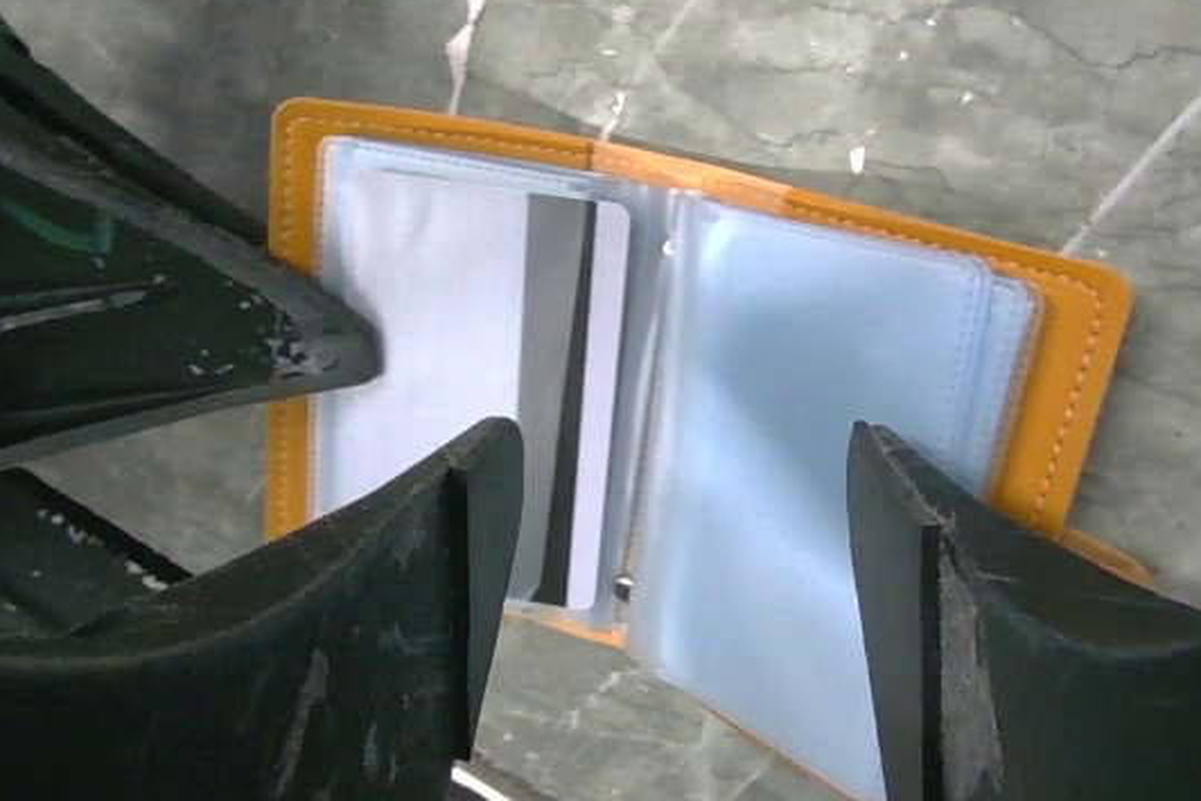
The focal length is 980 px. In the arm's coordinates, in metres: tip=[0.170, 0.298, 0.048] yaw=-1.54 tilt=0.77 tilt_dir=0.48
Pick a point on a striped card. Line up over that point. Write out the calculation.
Striped card: pixel (570, 389)
Where the gripper would land: (755, 401)
Gap right in the image ≈ -0.037 m
Gap up in the image ≈ -0.001 m
Image right, in the arm's axes = (cos(yaw), sin(yaw)) = (cos(-1.54), sin(-1.54)) = (0.031, -1.000)
Image up, in the arm's axes = (-sin(yaw), cos(yaw)) = (1.000, 0.031)
Move = gap right · image right + gap up · image up = -0.037 · (0.031, -1.000) + (-0.001) · (1.000, 0.031) = (-0.002, 0.037) m
Target = tip + move = (0.170, 0.298) + (-0.002, 0.037) = (0.168, 0.335) m
Distance to move = √((-0.002)² + 0.037²) = 0.037 m
Already lined up (within 0.02 m)? 0.037 ≥ 0.02, so no
